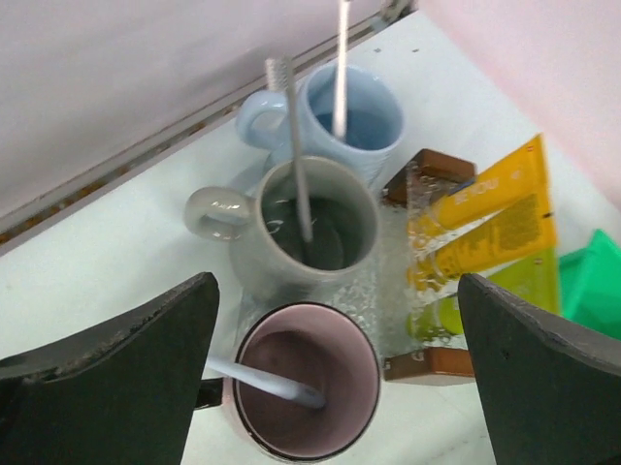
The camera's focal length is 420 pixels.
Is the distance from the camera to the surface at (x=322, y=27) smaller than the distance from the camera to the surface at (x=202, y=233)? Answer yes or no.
no
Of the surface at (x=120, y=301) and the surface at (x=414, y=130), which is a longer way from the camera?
the surface at (x=414, y=130)
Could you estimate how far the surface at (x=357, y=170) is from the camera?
33.5 cm
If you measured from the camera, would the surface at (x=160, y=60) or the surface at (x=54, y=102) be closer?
the surface at (x=54, y=102)
